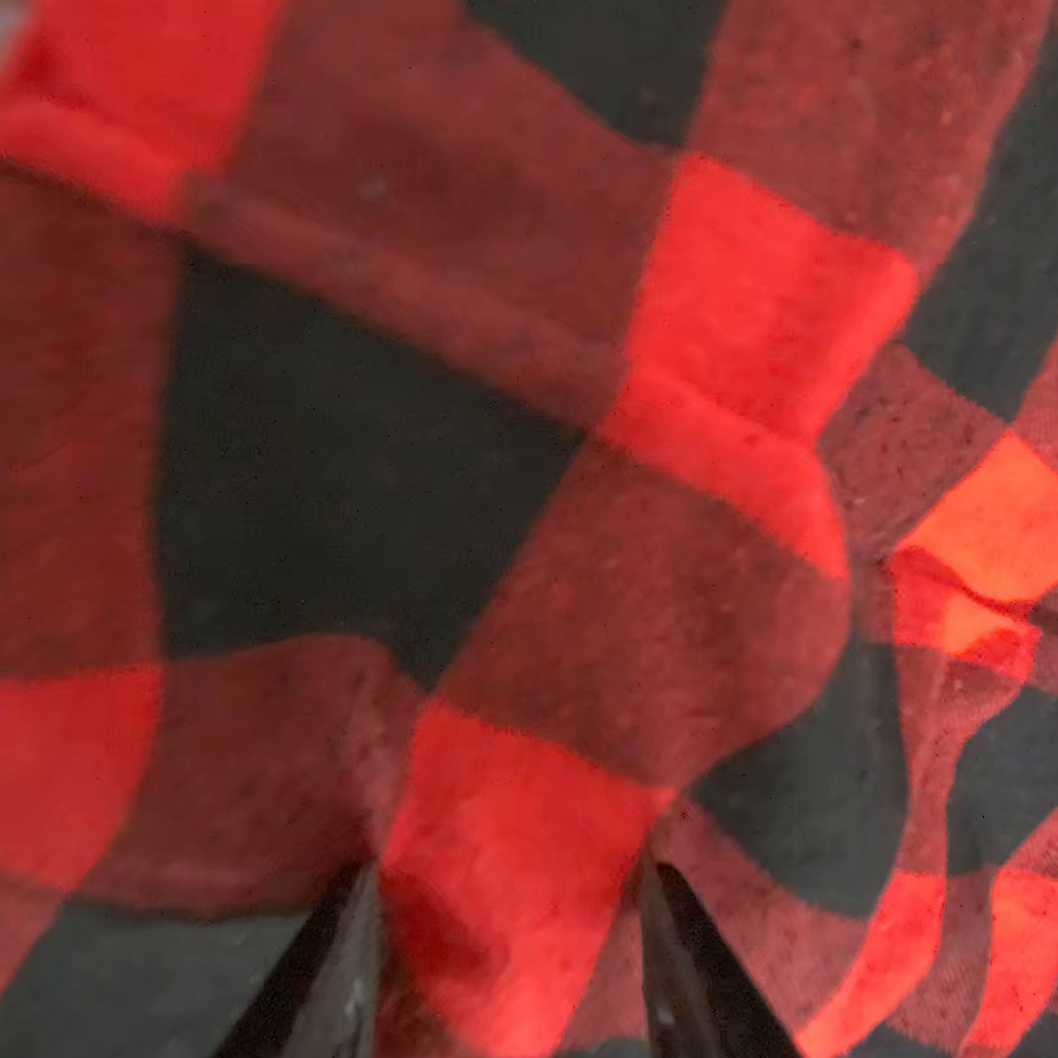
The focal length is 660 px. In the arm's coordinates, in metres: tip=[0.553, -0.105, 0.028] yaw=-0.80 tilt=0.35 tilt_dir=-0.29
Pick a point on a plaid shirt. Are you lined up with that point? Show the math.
Plaid shirt: at (537, 411)
Where the gripper would land: (504, 907)
Gap right in the picture ≈ 0.007 m
Gap up in the picture ≈ 0.064 m
Picture right, in the arm's axes = (cos(yaw), sin(yaw)) = (cos(-0.80), sin(-0.80)) = (0.697, -0.717)
Picture up, in the arm's axes = (-sin(yaw), cos(yaw)) = (0.717, 0.697)
Move = gap right · picture right + gap up · picture up = 0.007 · (0.697, -0.717) + 0.064 · (0.717, 0.697) = (0.051, 0.040) m
Goal = tip + move = (0.553, -0.105) + (0.051, 0.040) = (0.604, -0.065) m
Length of the move = √(0.051² + 0.040²) = 0.065 m
Lined up (within 0.02 m)? 0.065 ≥ 0.02, so no
